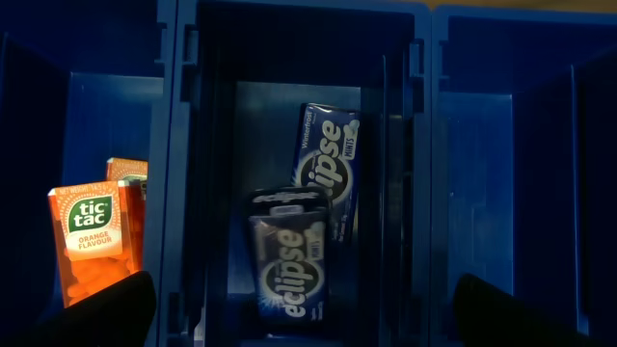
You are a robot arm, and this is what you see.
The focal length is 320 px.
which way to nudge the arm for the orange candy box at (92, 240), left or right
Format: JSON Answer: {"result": "left"}
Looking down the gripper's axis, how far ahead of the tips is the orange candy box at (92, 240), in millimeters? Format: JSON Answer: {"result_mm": 38}
